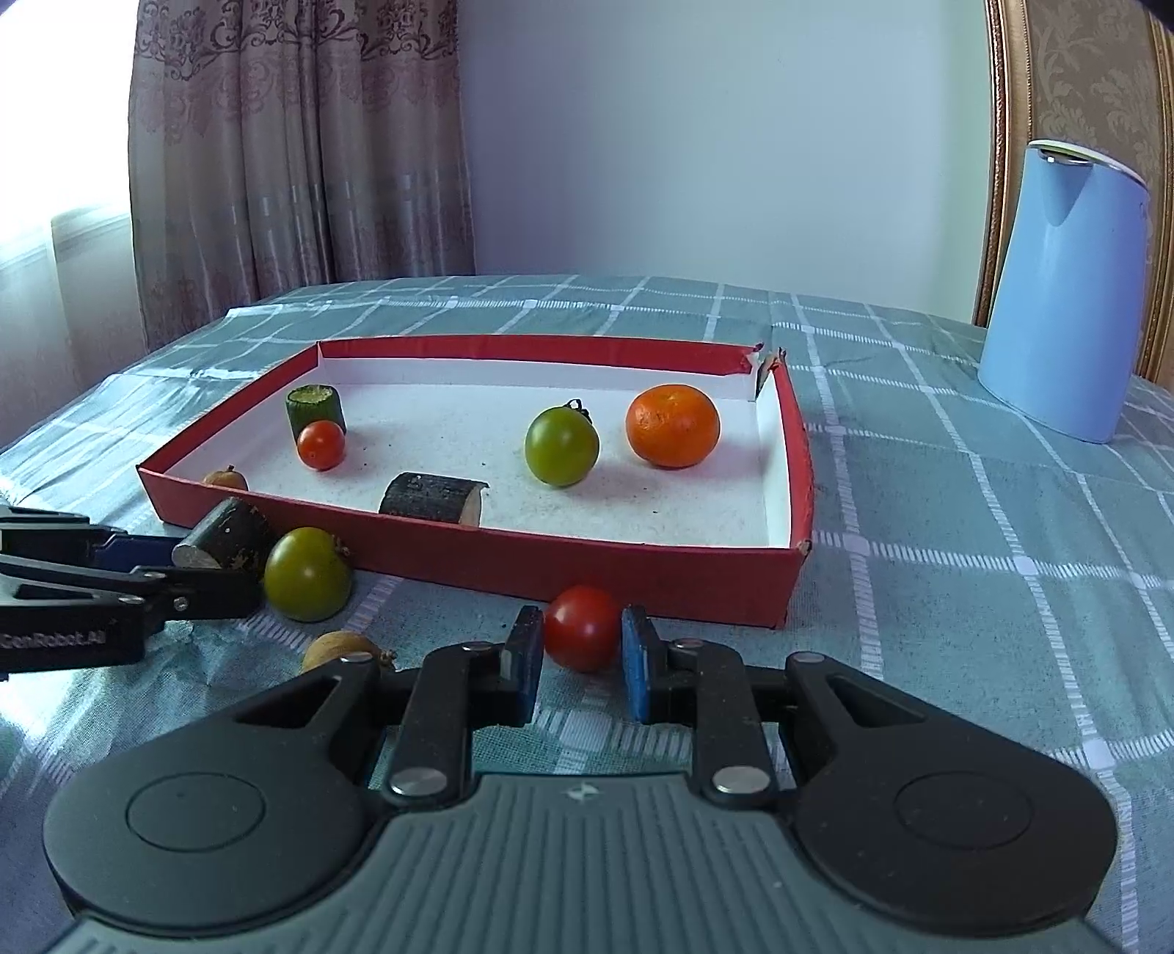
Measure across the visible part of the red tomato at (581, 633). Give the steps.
Physical span ≈ 2.4 cm
Endpoints: (579, 672), (584, 585)
Span in pixels = sqrt((584 - 579)^2 + (672 - 585)^2) = 87 px
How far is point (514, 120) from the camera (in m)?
1.116
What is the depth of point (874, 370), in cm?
38.4
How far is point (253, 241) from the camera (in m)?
0.856
